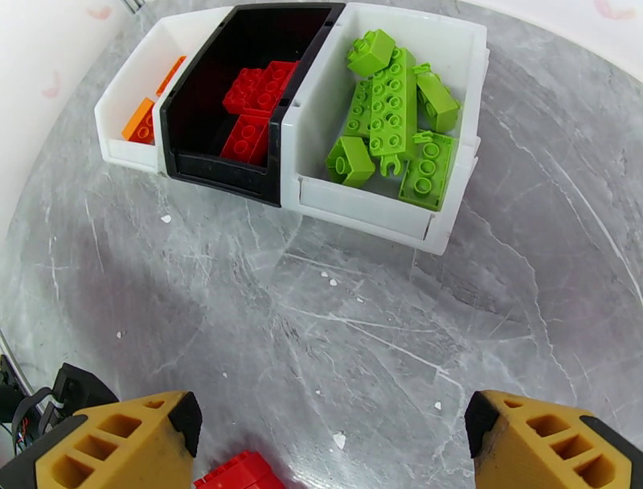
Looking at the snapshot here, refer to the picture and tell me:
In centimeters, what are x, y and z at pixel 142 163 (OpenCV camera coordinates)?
(-18.3, -8.0, 28.5)

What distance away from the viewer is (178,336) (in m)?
0.266

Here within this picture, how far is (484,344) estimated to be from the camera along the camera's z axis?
0.218 m

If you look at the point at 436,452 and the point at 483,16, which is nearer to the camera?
the point at 436,452

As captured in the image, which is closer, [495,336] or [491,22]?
[495,336]

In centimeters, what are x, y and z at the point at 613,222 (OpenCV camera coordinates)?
(25.4, -2.1, 21.6)

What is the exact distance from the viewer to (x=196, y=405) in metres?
0.091

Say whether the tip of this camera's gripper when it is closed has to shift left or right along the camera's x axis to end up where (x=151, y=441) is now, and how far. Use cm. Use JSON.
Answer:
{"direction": "left", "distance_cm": 4.5}

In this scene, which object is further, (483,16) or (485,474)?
(483,16)

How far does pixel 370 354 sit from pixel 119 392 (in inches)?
9.94

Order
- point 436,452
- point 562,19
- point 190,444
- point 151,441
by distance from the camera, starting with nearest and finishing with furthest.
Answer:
point 151,441, point 190,444, point 436,452, point 562,19

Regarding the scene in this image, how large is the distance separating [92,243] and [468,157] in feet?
1.263

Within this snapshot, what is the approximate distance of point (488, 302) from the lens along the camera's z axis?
22.6 centimetres

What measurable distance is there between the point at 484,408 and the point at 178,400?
8.6 cm

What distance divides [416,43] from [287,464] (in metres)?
0.360

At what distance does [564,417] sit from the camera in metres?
0.062

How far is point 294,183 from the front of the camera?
0.750ft

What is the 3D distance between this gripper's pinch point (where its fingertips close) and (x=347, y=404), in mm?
152

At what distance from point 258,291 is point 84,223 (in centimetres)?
26.2

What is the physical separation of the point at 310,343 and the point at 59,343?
32.7 centimetres

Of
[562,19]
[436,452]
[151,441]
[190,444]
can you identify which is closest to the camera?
[151,441]

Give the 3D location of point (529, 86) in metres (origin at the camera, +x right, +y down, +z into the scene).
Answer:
(0.202, -0.161, 0.266)

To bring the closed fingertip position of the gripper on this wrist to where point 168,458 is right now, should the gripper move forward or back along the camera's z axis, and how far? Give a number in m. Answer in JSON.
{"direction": "back", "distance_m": 0.023}

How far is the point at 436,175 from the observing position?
24.5 centimetres

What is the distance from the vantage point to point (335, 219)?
23.4cm

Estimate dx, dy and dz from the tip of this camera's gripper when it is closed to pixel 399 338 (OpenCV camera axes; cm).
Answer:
(4.8, 1.7, 14.3)

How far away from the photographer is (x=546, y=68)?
0.879 feet
